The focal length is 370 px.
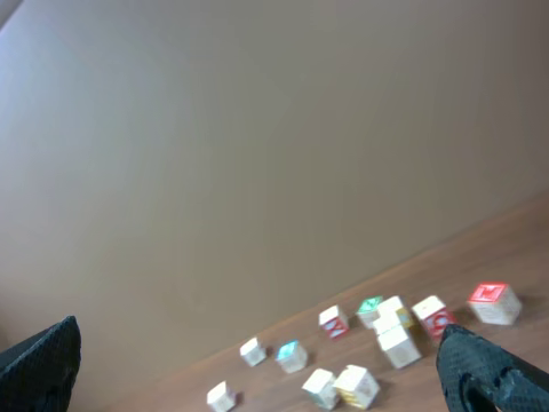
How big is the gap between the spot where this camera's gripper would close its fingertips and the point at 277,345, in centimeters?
58.7

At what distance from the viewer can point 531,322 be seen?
364 millimetres

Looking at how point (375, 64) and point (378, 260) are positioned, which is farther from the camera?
point (378, 260)

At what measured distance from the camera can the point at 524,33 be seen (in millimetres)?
488

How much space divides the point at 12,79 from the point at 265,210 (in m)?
0.534

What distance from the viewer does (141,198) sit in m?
0.694

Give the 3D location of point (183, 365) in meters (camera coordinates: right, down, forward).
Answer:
(-0.202, 0.355, 0.814)

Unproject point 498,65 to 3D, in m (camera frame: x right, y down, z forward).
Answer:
(0.300, -0.188, 0.506)

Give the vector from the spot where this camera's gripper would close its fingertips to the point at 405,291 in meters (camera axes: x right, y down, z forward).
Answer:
(0.192, 0.088, 0.447)

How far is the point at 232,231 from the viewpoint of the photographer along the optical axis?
0.677 m

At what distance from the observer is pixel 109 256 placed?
0.757 meters

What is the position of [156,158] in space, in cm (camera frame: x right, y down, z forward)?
(-21.3, -8.5, 65.7)

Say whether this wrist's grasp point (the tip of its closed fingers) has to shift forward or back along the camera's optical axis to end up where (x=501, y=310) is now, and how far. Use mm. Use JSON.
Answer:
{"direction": "forward", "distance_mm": 281}

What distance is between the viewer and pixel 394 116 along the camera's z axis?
553mm

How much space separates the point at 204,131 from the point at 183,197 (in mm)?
131

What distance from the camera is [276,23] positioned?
542 millimetres

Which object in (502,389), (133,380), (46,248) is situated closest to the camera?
(502,389)

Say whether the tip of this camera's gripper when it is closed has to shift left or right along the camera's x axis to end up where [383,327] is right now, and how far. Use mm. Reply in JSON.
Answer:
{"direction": "right", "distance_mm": 134}

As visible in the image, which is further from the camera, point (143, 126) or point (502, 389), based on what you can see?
point (143, 126)

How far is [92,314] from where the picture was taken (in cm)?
82.2

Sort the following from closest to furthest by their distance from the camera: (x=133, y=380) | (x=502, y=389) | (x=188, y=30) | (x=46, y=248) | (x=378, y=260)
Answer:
1. (x=502, y=389)
2. (x=188, y=30)
3. (x=378, y=260)
4. (x=46, y=248)
5. (x=133, y=380)

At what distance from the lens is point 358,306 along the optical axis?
0.588 m

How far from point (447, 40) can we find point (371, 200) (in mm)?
249

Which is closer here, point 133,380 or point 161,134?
point 161,134

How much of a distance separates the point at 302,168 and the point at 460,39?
282 mm

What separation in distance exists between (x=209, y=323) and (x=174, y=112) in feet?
1.392

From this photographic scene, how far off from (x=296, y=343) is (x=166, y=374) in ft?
1.442
